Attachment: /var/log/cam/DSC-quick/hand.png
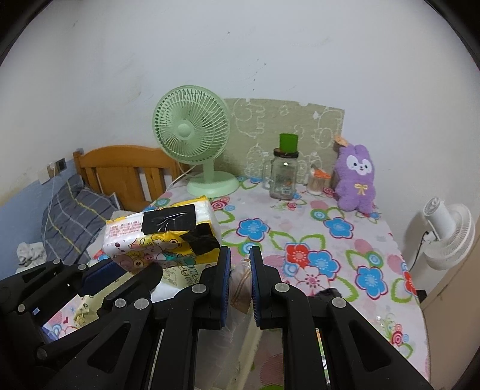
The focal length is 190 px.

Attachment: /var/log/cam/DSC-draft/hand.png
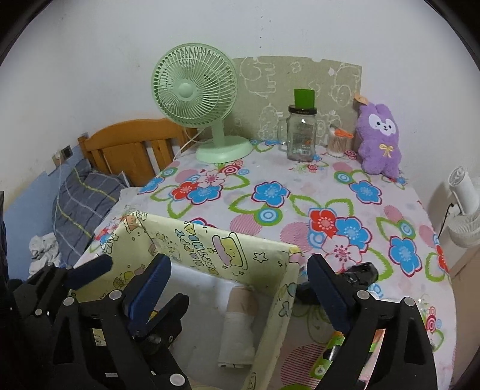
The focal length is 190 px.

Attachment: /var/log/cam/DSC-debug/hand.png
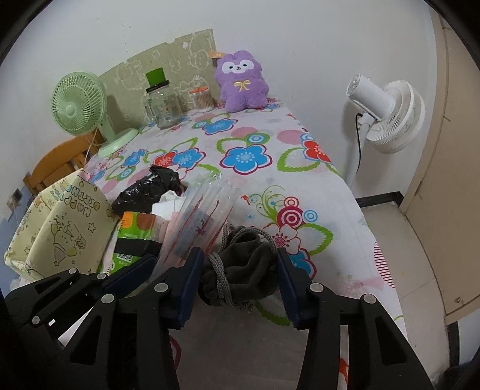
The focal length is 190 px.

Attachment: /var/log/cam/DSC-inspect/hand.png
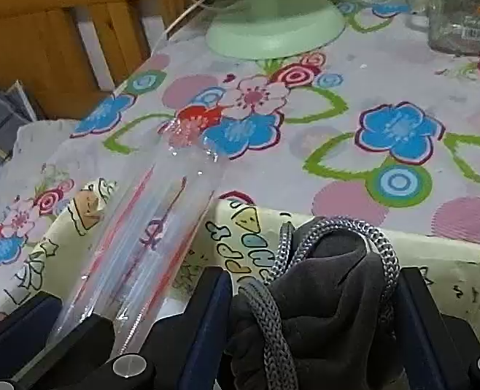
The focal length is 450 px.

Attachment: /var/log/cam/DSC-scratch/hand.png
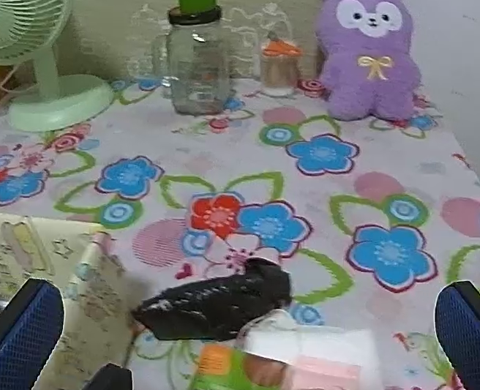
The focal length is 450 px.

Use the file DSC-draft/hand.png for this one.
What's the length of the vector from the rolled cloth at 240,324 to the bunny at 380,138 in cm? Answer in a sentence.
The real-world distance between the rolled cloth at 240,324 and the bunny at 380,138 is approximately 50.8 centimeters.
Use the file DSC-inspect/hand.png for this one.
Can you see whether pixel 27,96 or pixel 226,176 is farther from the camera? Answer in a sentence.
Between pixel 27,96 and pixel 226,176, the object deeper in the scene is pixel 27,96.
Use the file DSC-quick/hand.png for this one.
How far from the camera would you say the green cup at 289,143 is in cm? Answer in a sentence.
The camera depth at the green cup at 289,143 is 46.3 centimeters.
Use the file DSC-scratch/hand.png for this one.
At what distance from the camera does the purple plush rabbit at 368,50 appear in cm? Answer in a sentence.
The camera sees the purple plush rabbit at 368,50 at a depth of 55.4 centimeters.
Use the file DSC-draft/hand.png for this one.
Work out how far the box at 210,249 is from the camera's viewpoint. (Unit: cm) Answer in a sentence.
Along the camera's viewing axis, the box at 210,249 is 18.4 centimeters out.
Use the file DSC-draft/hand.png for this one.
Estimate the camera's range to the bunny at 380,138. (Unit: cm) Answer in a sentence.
The range from the camera to the bunny at 380,138 is 35.3 centimeters.
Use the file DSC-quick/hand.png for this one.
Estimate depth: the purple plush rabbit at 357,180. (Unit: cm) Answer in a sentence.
Relative to the camera, the purple plush rabbit at 357,180 sits at a depth of 45.6 centimeters.
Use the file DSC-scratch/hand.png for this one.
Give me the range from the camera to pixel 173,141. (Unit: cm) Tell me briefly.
Along the camera's viewing axis, pixel 173,141 is 55.7 centimeters out.
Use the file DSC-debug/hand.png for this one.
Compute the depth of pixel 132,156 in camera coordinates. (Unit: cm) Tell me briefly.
The z-distance from the camera to pixel 132,156 is 40.5 centimeters.
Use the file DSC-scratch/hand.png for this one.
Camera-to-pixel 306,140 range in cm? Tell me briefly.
The range from the camera to pixel 306,140 is 54.4 centimeters.
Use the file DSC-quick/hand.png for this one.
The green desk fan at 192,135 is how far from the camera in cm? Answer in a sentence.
The green desk fan at 192,135 lies at roughly 41.8 centimeters from the camera.
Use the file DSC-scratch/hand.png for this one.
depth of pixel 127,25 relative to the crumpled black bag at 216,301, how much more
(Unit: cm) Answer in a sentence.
Subtracting the depth of the crumpled black bag at 216,301 from that of pixel 127,25 gives 39.1 centimeters.
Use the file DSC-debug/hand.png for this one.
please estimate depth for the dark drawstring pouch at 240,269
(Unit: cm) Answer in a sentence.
From where the picture was taken, the dark drawstring pouch at 240,269 is about 11.1 centimeters away.
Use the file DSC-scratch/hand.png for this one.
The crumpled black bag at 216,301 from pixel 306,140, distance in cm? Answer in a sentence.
A string stretched from the crumpled black bag at 216,301 to pixel 306,140 would measure 29.7 centimeters.
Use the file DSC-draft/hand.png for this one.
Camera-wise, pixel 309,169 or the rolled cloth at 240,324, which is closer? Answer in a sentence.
Depth-wise, of pixel 309,169 and the rolled cloth at 240,324, the nearer is the rolled cloth at 240,324.
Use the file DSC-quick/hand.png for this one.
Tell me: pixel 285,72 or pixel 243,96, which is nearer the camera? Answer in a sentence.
Comparing pixel 285,72 with pixel 243,96, the nearer to the camera is pixel 285,72.
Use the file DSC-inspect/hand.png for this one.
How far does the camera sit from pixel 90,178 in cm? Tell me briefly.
Along the camera's viewing axis, pixel 90,178 is 39.3 centimeters out.
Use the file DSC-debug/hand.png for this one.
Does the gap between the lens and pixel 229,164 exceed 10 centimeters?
yes
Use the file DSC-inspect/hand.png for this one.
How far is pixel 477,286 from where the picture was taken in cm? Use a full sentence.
The distance between the camera and pixel 477,286 comes out to 15.3 centimeters.
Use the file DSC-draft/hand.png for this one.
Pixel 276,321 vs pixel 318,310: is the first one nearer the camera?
yes
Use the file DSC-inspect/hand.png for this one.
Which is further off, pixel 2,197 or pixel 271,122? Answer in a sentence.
Of pixel 2,197 and pixel 271,122, the more remote from the camera is pixel 2,197.
